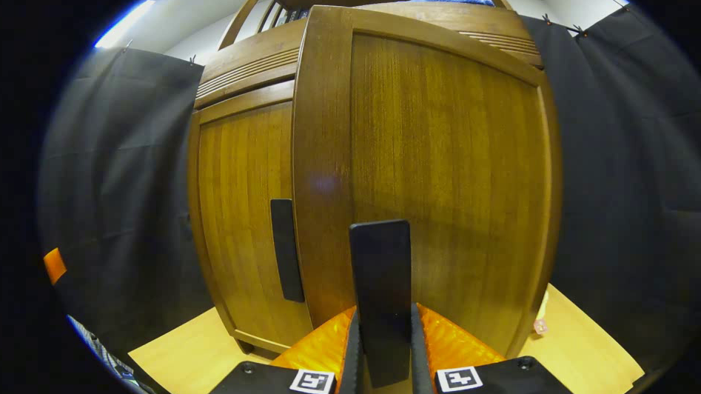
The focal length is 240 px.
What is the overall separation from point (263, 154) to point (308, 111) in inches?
7.96

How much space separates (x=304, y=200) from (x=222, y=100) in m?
0.336

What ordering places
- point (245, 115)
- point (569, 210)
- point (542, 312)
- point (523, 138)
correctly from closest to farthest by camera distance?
1. point (523, 138)
2. point (245, 115)
3. point (542, 312)
4. point (569, 210)

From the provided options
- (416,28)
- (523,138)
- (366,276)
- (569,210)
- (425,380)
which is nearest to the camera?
(425,380)

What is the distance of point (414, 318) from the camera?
0.370 ft

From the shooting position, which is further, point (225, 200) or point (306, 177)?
point (225, 200)

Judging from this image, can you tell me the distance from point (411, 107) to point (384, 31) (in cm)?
7.7

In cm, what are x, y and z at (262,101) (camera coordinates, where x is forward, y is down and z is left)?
(30.8, -16.0, 13.4)

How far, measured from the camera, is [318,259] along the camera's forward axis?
0.486 ft

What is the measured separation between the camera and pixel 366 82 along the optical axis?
14.6 cm

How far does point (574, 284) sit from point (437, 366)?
106.0 centimetres

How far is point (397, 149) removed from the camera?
15.6cm

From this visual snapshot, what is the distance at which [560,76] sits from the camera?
54.9cm

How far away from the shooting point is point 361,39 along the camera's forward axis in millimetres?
141

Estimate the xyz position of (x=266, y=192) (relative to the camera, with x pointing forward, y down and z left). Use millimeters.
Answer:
(321, -7, 120)

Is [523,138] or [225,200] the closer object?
[523,138]

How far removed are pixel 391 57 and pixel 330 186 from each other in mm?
118

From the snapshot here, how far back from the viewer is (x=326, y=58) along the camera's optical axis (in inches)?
5.41

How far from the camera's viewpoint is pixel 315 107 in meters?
0.140

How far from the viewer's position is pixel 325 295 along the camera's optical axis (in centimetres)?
15.0

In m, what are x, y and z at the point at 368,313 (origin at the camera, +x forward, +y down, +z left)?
(0.113, 0.071, -0.008)

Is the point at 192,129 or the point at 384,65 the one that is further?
the point at 192,129

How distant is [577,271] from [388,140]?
104.0 centimetres
